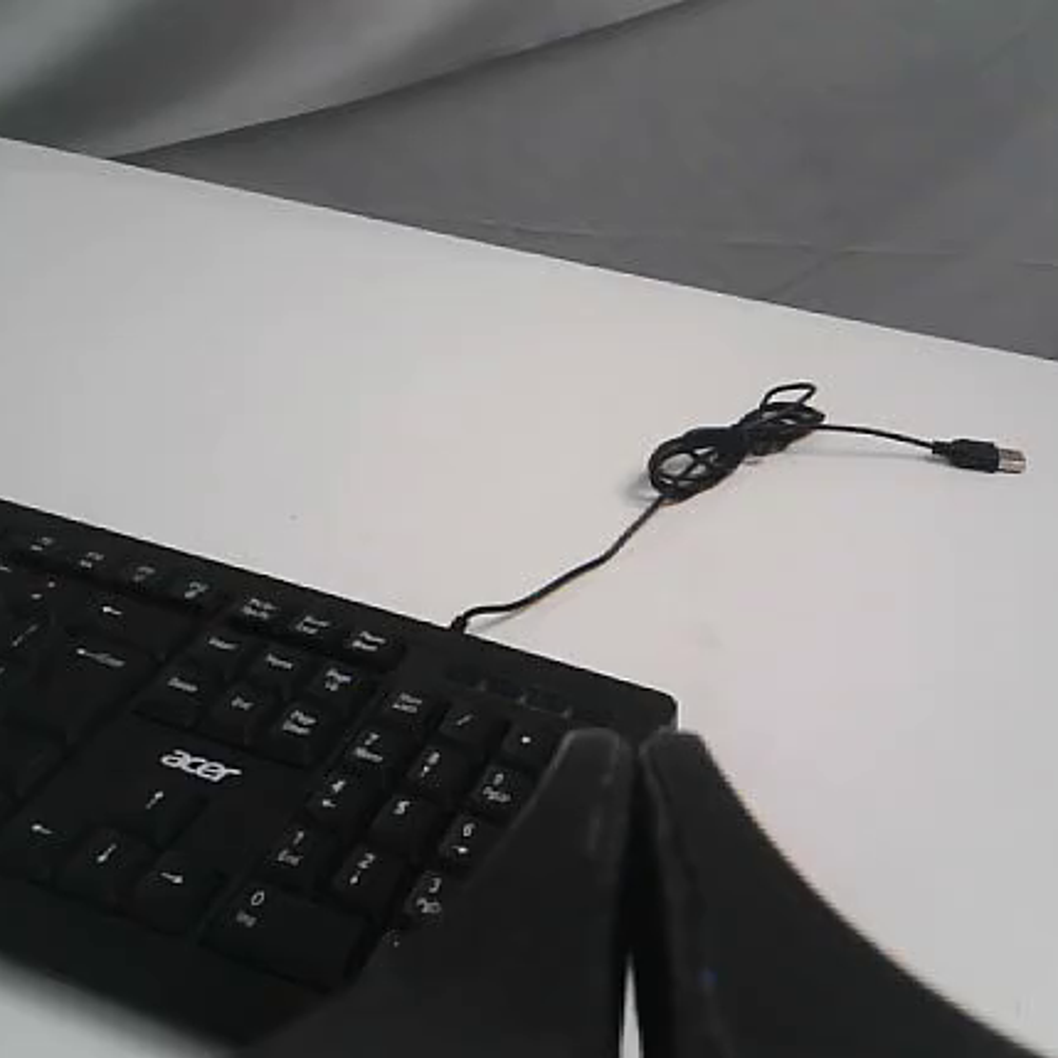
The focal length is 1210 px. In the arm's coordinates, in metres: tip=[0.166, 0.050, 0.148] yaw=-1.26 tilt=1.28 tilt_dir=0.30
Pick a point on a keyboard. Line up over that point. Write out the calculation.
Keyboard: pixel (176, 738)
Going straight down, the gripper lands: below the picture
Gap right in the picture ≈ -0.109 m
Gap up in the picture ≈ 0.160 m
Picture right, in the arm's axes = (cos(yaw), sin(yaw)) = (cos(-1.26), sin(-1.26)) = (0.306, -0.952)
Picture up, in the arm's axes = (-sin(yaw), cos(yaw)) = (0.952, 0.306)
Move = gap right × picture right + gap up × picture up = -0.109 × (0.306, -0.952) + 0.160 × (0.952, 0.306) = (0.119, 0.153) m
Goal = tip + move = (0.166, 0.050) + (0.119, 0.153) = (0.285, 0.203) m
Distance to move = √(0.119² + 0.153²) = 0.194 m
Lined up already (within 0.02 m)? 0.194 ≥ 0.02, so no
